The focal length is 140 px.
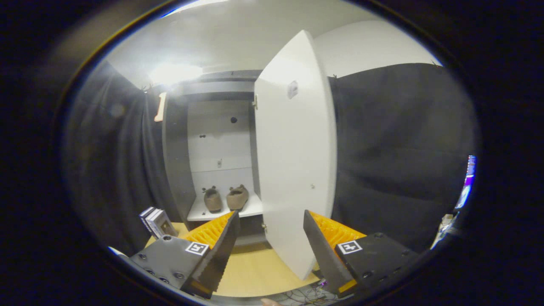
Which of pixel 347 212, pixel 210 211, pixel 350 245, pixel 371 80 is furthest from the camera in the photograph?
pixel 347 212

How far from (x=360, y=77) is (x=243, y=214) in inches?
50.58

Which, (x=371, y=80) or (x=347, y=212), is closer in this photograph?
(x=371, y=80)

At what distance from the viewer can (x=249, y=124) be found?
0.757 meters

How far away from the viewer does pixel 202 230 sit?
0.087 metres

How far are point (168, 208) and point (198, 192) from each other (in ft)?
1.648

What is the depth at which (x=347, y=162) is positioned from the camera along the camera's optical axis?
3.198 feet

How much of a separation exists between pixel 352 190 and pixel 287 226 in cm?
78.9

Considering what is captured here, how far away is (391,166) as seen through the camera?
0.658 metres

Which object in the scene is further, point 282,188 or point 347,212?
point 347,212

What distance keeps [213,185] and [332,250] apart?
2.557ft

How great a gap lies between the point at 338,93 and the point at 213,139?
1042 millimetres

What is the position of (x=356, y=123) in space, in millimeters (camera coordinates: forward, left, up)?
(875, -598, 301)

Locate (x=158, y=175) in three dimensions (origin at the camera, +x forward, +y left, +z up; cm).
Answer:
(78.4, 90.2, -14.8)

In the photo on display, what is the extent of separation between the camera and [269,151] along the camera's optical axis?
1.413ft

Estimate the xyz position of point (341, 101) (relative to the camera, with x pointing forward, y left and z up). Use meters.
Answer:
(0.959, -0.535, 0.531)

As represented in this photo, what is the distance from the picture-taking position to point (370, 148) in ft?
2.610

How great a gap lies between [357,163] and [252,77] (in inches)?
36.08

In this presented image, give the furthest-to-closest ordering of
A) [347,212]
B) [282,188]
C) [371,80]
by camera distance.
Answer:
[347,212] > [371,80] > [282,188]

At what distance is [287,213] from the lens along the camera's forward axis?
1.190ft

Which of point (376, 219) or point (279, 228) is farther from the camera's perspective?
point (376, 219)

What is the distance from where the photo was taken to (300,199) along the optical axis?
0.988ft

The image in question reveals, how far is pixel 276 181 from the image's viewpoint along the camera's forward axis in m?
0.406
